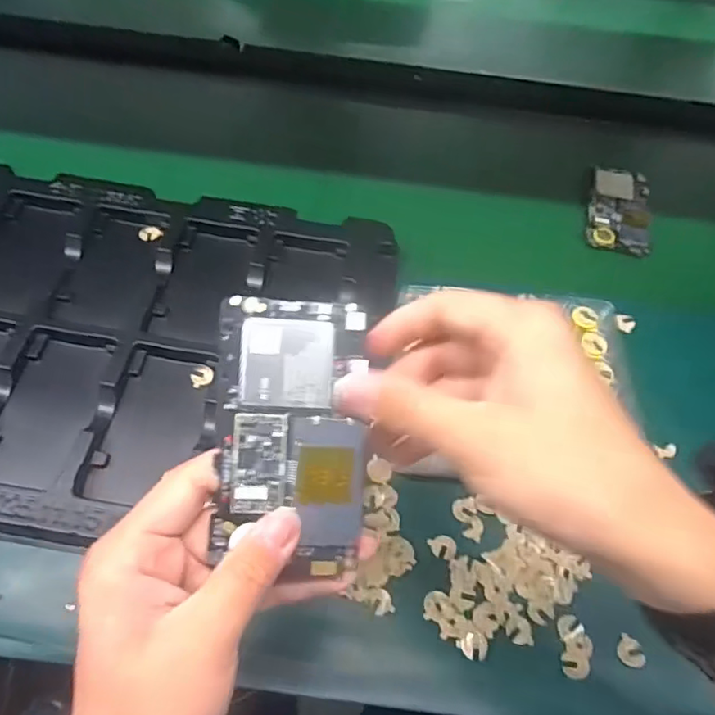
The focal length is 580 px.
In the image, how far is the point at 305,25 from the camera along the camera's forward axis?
1086 millimetres

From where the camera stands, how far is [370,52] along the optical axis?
1.095 meters

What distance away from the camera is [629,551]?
0.688ft

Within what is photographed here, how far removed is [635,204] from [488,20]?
21.96 inches

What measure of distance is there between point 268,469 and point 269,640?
0.219 m

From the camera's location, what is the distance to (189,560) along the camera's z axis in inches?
9.68

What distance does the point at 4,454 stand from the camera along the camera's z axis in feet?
1.369

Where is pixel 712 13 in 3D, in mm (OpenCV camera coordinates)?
(529, -509, 911)

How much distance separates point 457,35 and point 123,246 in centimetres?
78.1

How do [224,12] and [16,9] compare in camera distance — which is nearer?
[16,9]

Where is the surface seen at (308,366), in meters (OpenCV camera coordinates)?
(-0.023, 0.005, 0.266)

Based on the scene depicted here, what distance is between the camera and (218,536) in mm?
251

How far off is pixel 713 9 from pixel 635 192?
1.599 ft

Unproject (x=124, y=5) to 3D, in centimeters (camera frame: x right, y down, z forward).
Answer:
(-40.2, -60.3, 103.2)

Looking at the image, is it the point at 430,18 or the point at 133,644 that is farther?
the point at 430,18

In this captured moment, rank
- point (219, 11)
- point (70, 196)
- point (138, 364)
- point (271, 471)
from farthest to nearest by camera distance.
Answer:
point (219, 11) → point (70, 196) → point (138, 364) → point (271, 471)

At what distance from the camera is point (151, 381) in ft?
1.517

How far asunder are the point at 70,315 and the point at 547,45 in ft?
2.936

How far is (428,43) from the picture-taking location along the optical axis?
1065 mm

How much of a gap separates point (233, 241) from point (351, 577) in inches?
14.42

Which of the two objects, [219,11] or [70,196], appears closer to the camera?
[70,196]

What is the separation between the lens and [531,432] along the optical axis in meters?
0.225

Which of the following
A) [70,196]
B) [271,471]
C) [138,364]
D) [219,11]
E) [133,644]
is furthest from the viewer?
[219,11]
